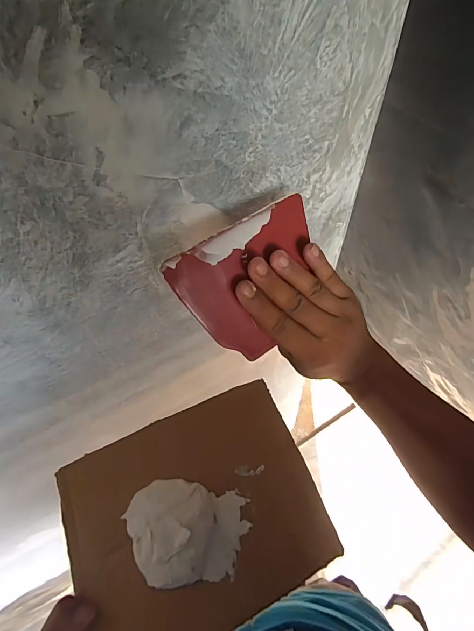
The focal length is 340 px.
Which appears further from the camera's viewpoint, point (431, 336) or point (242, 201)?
point (431, 336)

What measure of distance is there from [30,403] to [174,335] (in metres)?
0.15

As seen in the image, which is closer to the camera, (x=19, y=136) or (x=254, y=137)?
(x=19, y=136)

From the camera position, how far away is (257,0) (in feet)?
0.55

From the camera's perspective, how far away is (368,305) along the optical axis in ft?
2.38

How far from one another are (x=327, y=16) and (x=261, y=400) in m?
0.36

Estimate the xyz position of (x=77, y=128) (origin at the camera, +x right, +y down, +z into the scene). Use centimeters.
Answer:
(-8.7, -10.3, 17.7)

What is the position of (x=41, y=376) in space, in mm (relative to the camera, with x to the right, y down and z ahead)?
(-177, 52, 320)

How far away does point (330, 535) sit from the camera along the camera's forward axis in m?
0.36

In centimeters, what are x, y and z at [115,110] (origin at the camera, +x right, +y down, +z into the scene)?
(-6.8, -11.5, 17.9)

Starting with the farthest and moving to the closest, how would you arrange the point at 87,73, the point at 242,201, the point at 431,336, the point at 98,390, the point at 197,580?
the point at 431,336 > the point at 98,390 > the point at 197,580 > the point at 242,201 > the point at 87,73

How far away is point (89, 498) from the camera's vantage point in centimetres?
36.8

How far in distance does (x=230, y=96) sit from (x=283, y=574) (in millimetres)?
409

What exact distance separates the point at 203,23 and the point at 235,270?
0.15 metres

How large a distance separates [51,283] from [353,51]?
10.55 inches

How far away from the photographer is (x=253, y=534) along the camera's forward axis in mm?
362

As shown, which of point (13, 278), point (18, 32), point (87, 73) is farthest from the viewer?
point (13, 278)

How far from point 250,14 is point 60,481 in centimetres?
43.9

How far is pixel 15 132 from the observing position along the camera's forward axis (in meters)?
0.17

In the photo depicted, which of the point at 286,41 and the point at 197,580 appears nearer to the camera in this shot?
the point at 286,41

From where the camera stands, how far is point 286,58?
0.648ft

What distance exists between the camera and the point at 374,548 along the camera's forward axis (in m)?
1.27

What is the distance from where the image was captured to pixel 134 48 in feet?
0.53
